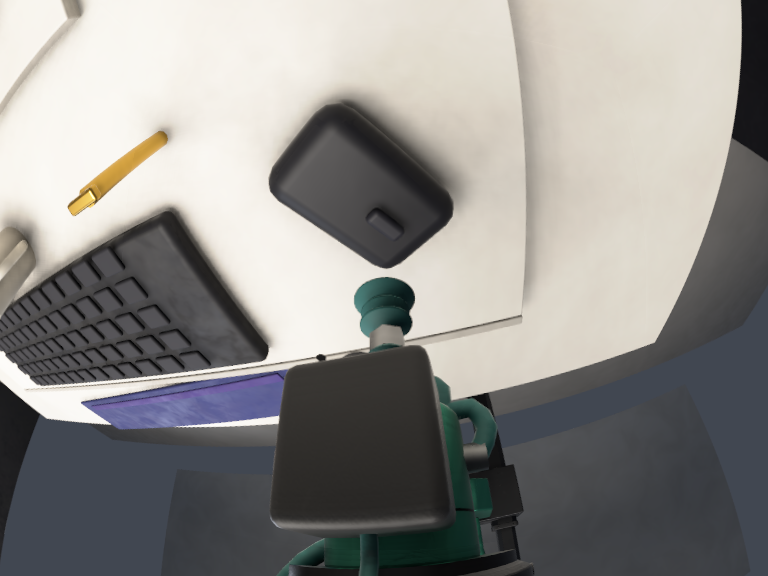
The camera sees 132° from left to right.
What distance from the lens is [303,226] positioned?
9.44 inches

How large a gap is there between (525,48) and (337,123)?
0.478 ft

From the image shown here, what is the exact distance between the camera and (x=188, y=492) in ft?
10.39

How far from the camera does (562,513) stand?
224.0cm

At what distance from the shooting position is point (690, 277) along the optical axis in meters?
1.41

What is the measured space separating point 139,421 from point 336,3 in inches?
31.14

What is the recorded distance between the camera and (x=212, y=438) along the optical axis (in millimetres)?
2491

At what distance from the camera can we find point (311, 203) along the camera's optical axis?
0.19m

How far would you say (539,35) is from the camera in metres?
0.17

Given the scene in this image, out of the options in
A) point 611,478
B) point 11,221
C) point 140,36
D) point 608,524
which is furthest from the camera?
point 611,478

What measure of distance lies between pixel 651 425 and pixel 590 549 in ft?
4.64

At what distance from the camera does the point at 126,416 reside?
0.54 metres

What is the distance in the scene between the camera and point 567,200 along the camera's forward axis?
0.856 ft

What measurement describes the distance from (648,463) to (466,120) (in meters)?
3.73

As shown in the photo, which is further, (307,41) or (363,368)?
(307,41)

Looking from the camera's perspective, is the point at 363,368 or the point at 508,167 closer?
the point at 363,368

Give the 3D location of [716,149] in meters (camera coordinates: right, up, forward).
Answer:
(0.357, 0.149, 0.208)

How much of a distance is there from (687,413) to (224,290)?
4221mm

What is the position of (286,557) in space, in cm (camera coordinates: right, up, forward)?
(-98.1, -271.1, 249.3)

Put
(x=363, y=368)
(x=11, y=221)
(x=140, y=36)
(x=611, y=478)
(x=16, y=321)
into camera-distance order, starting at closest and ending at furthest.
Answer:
(x=363, y=368)
(x=140, y=36)
(x=11, y=221)
(x=16, y=321)
(x=611, y=478)

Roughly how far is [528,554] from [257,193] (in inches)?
130.61

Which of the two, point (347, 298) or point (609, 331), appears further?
point (609, 331)

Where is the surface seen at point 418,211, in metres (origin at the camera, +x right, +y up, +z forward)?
(0.021, 0.047, 0.200)
